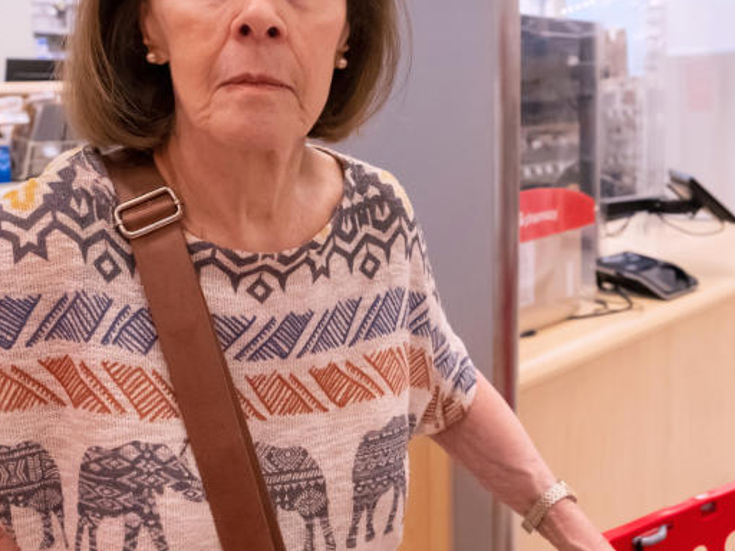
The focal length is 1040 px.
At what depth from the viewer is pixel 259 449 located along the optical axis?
1085 mm

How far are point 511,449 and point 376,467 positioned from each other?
28 cm

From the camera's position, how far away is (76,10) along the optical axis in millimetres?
1173

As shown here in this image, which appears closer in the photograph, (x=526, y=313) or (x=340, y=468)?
(x=340, y=468)

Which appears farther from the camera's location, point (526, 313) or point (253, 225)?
point (526, 313)

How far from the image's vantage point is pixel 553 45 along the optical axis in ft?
7.82

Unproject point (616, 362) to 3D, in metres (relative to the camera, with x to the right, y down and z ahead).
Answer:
(0.57, 0.20, 2.49)

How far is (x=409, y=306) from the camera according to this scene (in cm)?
128

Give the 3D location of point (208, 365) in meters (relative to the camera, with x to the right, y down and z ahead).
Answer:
(-0.16, 0.09, 1.03)

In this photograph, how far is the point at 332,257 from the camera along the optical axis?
118 centimetres

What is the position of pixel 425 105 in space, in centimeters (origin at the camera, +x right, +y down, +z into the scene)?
(11, -33, 199)

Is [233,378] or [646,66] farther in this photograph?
[646,66]

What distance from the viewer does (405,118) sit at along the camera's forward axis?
203 cm

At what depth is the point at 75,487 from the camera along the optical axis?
1032mm

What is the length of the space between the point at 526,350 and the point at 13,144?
4.21 metres

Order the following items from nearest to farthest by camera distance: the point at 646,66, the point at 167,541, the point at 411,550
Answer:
1. the point at 167,541
2. the point at 411,550
3. the point at 646,66

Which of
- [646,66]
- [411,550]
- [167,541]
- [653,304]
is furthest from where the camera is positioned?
[646,66]

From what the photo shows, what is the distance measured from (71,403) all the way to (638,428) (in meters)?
1.89

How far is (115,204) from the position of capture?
1.06 meters

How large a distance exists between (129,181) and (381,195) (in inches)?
13.1

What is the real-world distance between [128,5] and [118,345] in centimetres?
41

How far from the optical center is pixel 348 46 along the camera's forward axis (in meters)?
1.34

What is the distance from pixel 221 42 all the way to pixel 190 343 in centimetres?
31
